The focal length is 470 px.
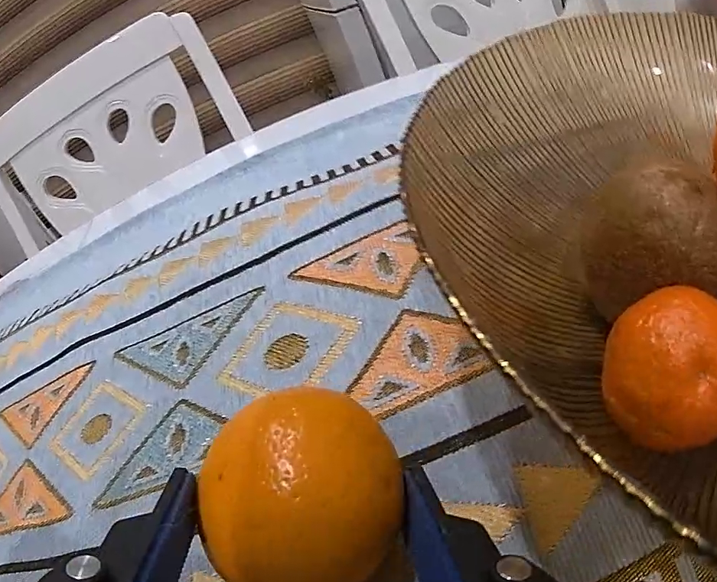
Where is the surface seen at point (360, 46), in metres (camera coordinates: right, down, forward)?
(0.022, -0.554, 0.967)

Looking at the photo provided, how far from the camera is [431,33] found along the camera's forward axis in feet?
1.709

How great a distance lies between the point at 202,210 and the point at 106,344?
132 millimetres

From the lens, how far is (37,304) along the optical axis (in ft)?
1.042

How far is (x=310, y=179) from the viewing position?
0.306 meters

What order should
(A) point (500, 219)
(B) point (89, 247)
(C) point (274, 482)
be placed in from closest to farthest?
(C) point (274, 482)
(A) point (500, 219)
(B) point (89, 247)

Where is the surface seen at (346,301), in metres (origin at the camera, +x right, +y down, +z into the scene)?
(-0.005, 0.004, 0.199)

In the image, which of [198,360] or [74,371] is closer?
[198,360]

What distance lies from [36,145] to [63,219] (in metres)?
0.118

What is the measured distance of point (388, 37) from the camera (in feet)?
1.677

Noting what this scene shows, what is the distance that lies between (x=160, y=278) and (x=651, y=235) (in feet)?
0.805

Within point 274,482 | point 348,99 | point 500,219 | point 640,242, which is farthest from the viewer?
point 348,99

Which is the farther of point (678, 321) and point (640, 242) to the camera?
point (640, 242)

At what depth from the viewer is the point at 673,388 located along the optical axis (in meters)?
0.088

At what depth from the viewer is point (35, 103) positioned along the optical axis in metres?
0.494

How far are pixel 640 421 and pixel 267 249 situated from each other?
0.195 meters

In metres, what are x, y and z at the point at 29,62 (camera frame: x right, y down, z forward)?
(-1.111, -0.882, 1.244)

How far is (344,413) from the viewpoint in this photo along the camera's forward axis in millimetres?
105

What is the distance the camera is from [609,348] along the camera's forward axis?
106 millimetres

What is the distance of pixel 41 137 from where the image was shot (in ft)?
1.706

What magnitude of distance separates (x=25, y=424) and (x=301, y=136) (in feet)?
1.015

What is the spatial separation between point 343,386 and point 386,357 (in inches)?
0.77
